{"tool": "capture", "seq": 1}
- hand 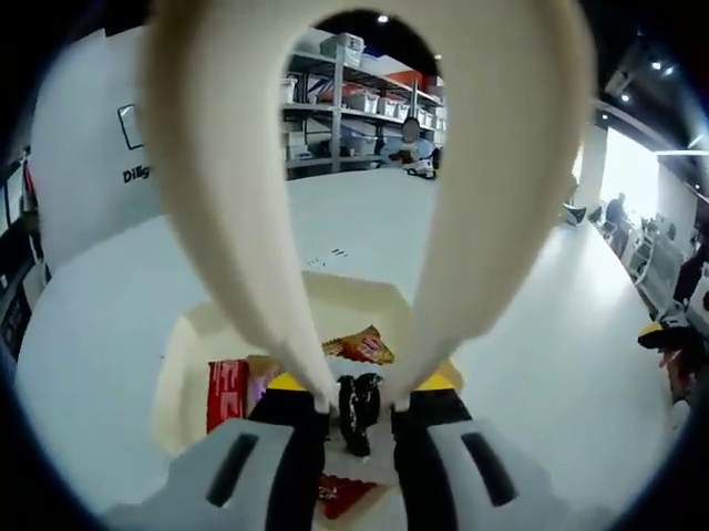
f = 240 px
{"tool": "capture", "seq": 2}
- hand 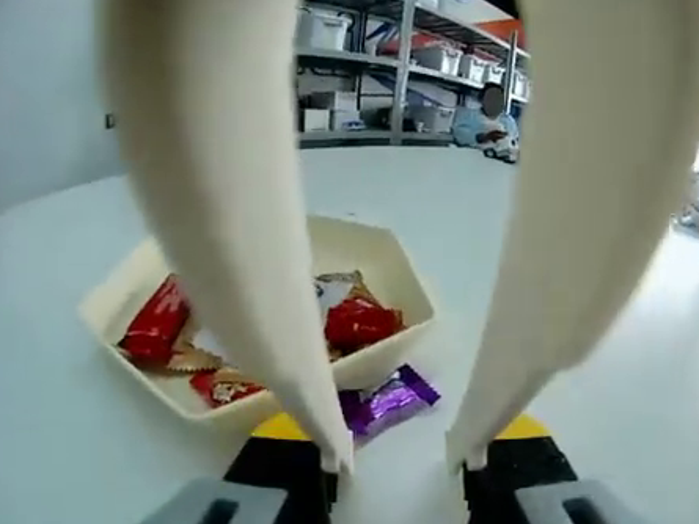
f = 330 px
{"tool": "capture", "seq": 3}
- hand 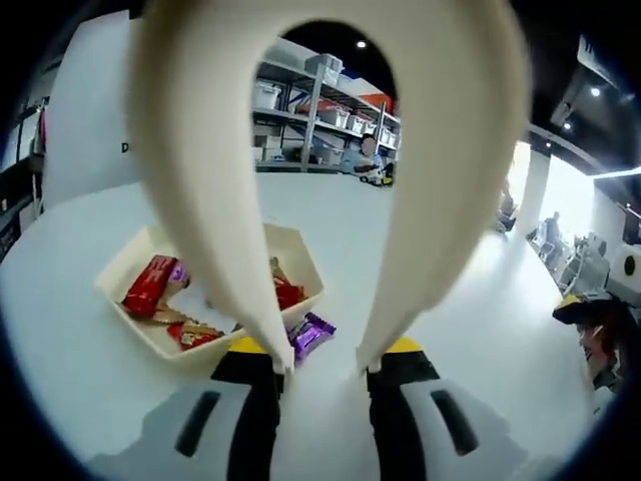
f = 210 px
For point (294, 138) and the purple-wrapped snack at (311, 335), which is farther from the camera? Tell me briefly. Point (294, 138), by depth.
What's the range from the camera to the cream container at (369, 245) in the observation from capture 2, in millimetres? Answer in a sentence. It's roughly 242 mm from the lens.
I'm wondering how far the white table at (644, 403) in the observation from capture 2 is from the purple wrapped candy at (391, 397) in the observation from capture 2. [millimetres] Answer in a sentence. I'd say 154 mm.
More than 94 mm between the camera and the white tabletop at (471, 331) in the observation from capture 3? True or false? true
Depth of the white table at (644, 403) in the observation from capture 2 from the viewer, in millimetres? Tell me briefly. Roughly 123 mm from the viewpoint.
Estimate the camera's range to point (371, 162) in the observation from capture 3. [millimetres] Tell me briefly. 2194 mm or so.
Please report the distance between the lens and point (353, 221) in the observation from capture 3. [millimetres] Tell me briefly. Estimated at 431 mm.
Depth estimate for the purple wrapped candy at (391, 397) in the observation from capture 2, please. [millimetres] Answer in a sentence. Its depth is about 139 mm.
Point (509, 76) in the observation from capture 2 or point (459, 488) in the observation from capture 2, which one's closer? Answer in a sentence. It's point (459, 488) in the observation from capture 2.
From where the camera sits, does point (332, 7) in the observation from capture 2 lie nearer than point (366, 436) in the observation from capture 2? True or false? false
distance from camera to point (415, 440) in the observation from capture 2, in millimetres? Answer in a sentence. It's about 128 mm away.
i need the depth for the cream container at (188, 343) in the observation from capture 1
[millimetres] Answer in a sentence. I'd estimate 149 mm.
